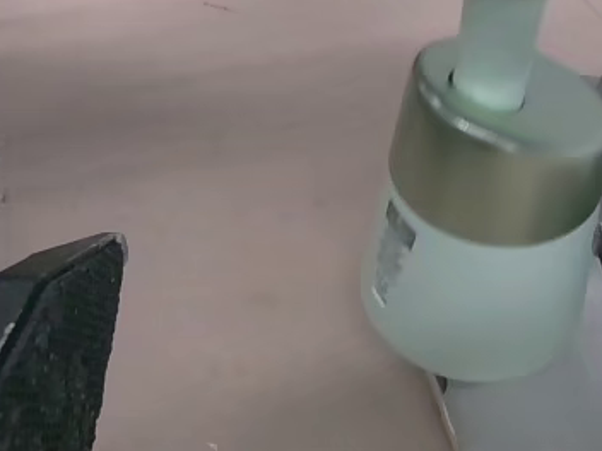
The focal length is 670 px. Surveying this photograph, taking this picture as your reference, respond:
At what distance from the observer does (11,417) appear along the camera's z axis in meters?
0.066

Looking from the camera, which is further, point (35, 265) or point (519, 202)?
point (519, 202)

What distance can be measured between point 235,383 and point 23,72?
226 millimetres

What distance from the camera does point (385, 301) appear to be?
0.721 ft

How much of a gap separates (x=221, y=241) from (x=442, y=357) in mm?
121

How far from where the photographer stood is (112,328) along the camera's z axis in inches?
3.80

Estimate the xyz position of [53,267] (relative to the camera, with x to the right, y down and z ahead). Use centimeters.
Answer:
(-2.9, 0.5, 8.1)

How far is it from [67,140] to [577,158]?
25.6 cm

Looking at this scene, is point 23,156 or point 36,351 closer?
point 36,351

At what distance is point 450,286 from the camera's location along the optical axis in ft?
0.647

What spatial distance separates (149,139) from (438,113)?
20.2 cm

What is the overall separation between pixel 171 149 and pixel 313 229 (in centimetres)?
8.6

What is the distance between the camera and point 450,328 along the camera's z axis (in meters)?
0.207

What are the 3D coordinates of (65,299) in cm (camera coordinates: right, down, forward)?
(-2.8, 0.9, 8.0)

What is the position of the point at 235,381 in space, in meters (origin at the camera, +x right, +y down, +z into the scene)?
(-0.025, 0.059, 0.260)

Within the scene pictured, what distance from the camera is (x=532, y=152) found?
16.5 centimetres

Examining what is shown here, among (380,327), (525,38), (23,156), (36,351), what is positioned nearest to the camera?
(36,351)

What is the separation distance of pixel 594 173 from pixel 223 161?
0.193 metres

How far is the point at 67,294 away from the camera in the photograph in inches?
3.16

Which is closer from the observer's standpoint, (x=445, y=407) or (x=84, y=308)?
(x=84, y=308)

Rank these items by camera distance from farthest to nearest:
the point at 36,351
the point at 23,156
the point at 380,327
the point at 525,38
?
the point at 23,156 → the point at 380,327 → the point at 525,38 → the point at 36,351

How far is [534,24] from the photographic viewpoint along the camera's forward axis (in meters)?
0.155

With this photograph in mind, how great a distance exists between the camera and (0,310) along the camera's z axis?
2.83 inches
